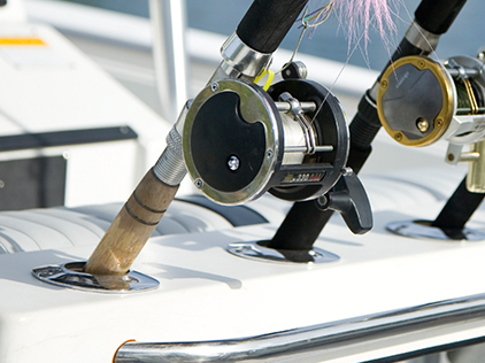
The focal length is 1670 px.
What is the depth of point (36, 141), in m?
2.355
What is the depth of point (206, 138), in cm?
142.2
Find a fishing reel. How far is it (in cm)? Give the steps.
Pixel: (274, 145)
Edge pixels: (186, 113), (363, 188)
Size in the image = sqrt((363 - 186)^2 + (188 - 113)^2) = 192 px
Physical size ≈ 16.4 cm
Distance from the camera = focal length * physical size / size in the image = 1670 * 16.4 / 192 = 142.6 cm
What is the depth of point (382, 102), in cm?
160.2
